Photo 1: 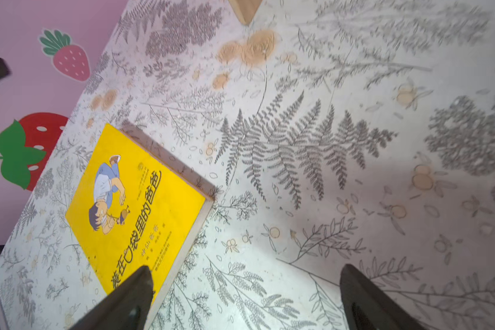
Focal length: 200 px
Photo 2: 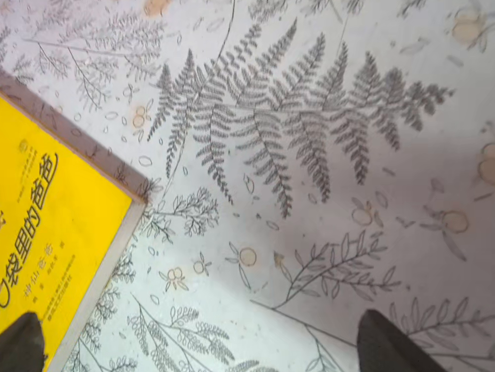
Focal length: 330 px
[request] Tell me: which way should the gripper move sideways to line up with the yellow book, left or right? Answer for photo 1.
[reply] left
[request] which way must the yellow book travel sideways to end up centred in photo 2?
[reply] right
